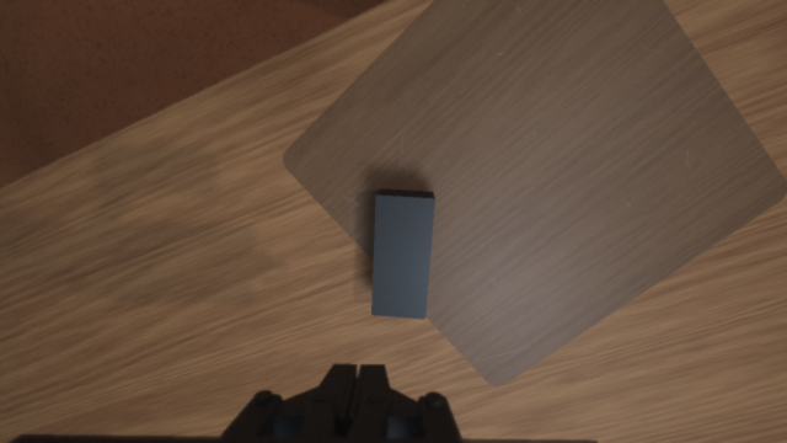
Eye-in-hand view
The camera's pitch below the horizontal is 76°.
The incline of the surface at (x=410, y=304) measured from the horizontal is 0°.
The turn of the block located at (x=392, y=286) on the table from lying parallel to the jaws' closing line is 87°.
